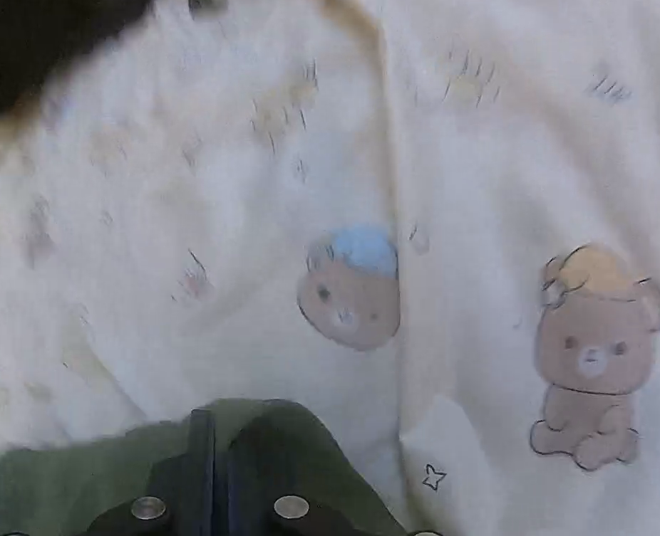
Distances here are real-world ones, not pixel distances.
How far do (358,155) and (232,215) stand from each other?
0.239ft

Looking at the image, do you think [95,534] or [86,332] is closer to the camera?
[95,534]

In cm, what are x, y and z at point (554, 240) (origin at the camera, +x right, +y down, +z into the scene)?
(7.7, -1.1, 13.5)

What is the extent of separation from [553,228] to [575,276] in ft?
0.059

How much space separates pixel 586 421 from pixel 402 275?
0.273 ft

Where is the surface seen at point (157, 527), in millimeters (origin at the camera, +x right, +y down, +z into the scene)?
(-30, 48, 67)

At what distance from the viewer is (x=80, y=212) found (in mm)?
296

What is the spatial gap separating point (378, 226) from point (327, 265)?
0.087 ft

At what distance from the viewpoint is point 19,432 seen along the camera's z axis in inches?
9.68

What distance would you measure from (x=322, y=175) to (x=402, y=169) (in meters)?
0.042

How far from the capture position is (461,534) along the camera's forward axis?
117mm

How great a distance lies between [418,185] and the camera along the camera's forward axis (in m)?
0.164

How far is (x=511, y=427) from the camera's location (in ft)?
0.404

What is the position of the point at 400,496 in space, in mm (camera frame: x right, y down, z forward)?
(28, 76, 135)

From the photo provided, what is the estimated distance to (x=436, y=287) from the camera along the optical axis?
149 millimetres

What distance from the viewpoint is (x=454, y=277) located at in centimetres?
14.8

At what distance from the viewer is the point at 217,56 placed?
28.0cm

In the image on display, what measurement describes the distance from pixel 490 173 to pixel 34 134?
1.514ft

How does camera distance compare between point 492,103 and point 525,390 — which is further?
point 492,103

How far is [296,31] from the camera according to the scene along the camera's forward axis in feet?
0.806

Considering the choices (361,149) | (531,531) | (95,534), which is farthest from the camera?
(361,149)

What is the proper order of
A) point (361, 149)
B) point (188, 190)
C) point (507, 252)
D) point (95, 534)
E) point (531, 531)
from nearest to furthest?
1. point (95, 534)
2. point (531, 531)
3. point (507, 252)
4. point (361, 149)
5. point (188, 190)
